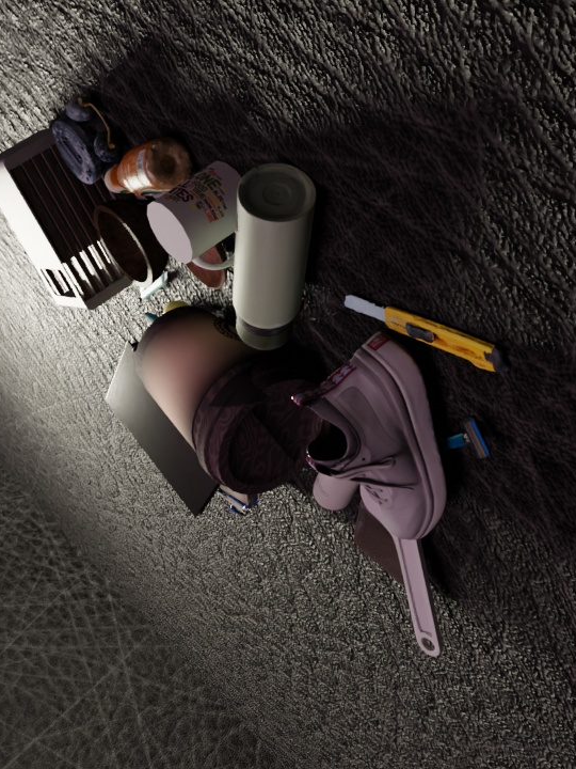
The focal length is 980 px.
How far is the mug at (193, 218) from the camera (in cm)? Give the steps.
Edge pixels: (153, 233), (241, 178)
Actual size across the view ~ 11.2 cm
Size in the image = sqrt((241 - 153)**2 + (233 - 178)**2) = 104 px
Depth = focal length * actual size / size in the image = 980 * 11.2 / 104 = 105.5 cm
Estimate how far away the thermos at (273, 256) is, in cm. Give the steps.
Edge pixels: (278, 163), (269, 350)
Actual size across the view ~ 19.5 cm
Size in the image = sqrt((278 - 269)**2 + (350 - 163)**2) = 187 px
Depth = focal length * actual size / size in the image = 980 * 19.5 / 187 = 102.2 cm
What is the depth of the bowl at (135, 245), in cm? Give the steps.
Edge pixels: (113, 199), (150, 282)
Actual size across the view ~ 11.7 cm
Size in the image = sqrt((150 - 113)**2 + (282 - 199)**2) = 91 px
Depth = focal length * actual size / size in the image = 980 * 11.7 / 91 = 126.0 cm
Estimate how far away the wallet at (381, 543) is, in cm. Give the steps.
Edge pixels: (359, 502), (401, 583)
Actual size across the view ~ 11.8 cm
Size in the image = sqrt((401 - 359)**2 + (583 - 502)**2) = 91 px
Depth = focal length * actual size / size in the image = 980 * 11.8 / 91 = 127.1 cm
